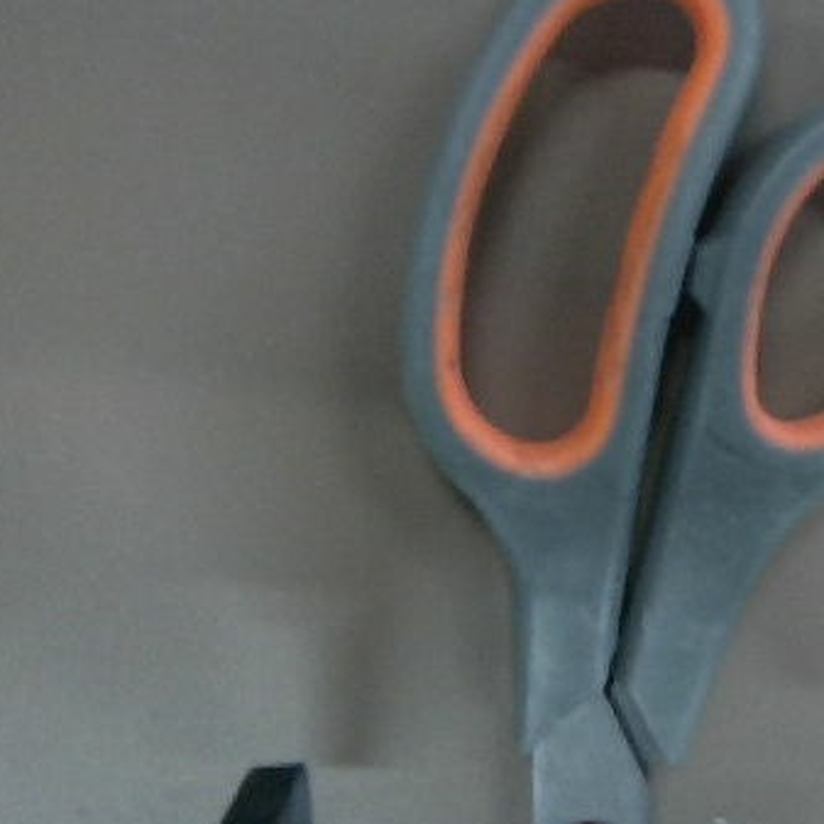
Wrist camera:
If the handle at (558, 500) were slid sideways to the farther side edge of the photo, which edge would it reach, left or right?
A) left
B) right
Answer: A
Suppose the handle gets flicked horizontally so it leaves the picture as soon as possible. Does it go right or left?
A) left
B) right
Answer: B
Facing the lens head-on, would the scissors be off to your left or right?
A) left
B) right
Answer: A
